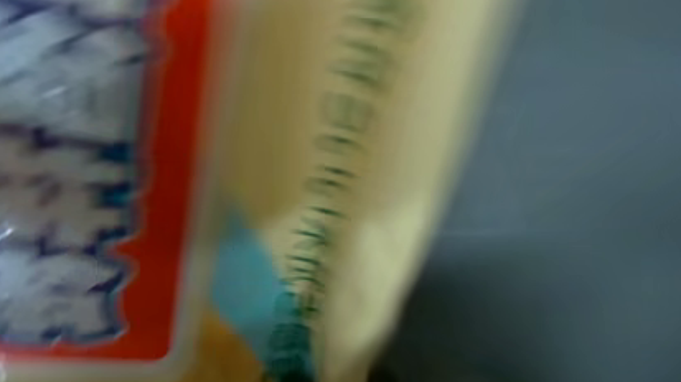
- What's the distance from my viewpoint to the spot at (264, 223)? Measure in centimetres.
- That's 10.7 centimetres.
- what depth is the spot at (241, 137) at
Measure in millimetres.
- Its depth is about 102 millimetres.
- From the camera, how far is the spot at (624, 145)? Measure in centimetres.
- Approximately 12.0 centimetres.
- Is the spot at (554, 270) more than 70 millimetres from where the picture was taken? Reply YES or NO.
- YES
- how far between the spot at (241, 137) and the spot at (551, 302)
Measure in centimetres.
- Straight line: 8.1 centimetres.
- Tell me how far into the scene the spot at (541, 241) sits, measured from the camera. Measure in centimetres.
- The camera is 12.3 centimetres from the spot at (541, 241).
